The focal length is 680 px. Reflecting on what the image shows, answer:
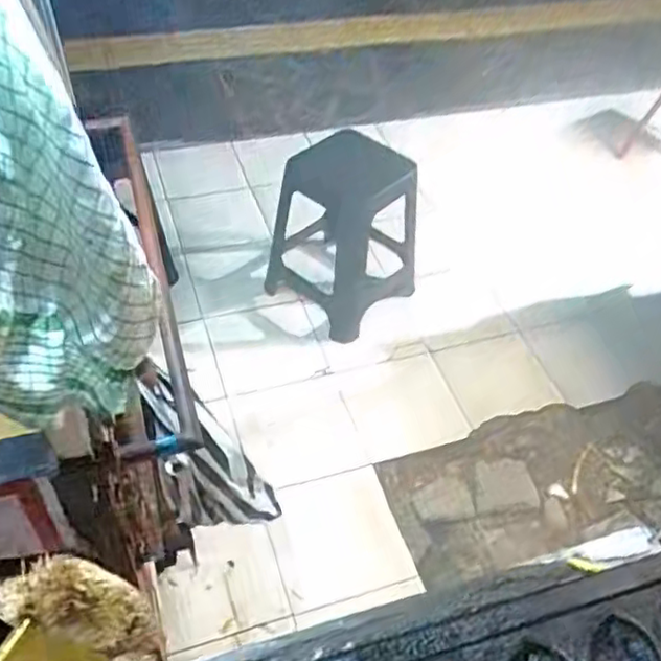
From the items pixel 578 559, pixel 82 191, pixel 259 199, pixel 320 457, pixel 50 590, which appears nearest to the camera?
pixel 82 191

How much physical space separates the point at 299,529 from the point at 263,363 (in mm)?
480

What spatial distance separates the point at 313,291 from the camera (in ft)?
6.37

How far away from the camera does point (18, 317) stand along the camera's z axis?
15.58 inches

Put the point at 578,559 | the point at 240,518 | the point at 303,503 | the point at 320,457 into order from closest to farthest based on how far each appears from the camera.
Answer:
the point at 578,559 → the point at 240,518 → the point at 303,503 → the point at 320,457

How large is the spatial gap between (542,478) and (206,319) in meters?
0.96

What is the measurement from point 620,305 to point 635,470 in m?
0.56

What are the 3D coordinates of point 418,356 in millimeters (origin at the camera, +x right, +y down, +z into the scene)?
(244, 71, 1882)

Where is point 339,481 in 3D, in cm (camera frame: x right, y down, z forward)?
(2.1, 35.2, 158.9)

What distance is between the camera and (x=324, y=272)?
1.96 meters

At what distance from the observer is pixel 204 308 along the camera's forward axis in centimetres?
187.7

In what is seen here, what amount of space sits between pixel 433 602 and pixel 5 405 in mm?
381

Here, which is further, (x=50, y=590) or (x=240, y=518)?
(x=240, y=518)

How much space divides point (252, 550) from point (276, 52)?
1869 millimetres

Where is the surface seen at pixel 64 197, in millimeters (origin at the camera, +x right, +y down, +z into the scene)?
(-147, -74, 377)

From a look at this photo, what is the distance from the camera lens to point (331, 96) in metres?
2.63

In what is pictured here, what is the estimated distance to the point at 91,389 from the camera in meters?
0.49

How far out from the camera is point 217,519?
1253 millimetres

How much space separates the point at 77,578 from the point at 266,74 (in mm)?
2320

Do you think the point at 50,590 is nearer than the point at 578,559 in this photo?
Yes

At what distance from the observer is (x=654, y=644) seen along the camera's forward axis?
561 millimetres

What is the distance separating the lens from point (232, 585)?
144.3 centimetres
